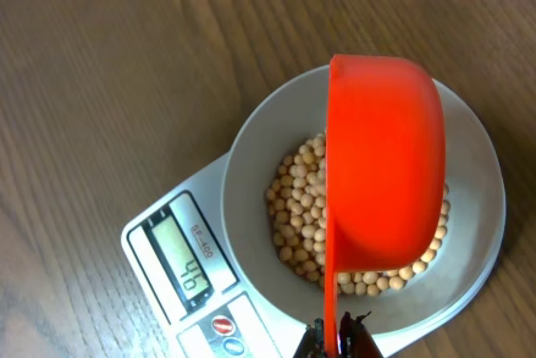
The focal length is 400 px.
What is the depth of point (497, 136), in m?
0.242
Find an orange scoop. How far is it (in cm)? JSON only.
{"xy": [386, 122], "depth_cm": 9.5}
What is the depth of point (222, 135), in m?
0.265
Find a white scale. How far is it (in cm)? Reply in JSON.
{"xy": [235, 337], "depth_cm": 23.4}
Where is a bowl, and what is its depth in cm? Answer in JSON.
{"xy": [286, 120], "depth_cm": 18.6}
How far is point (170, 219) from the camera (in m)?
0.246
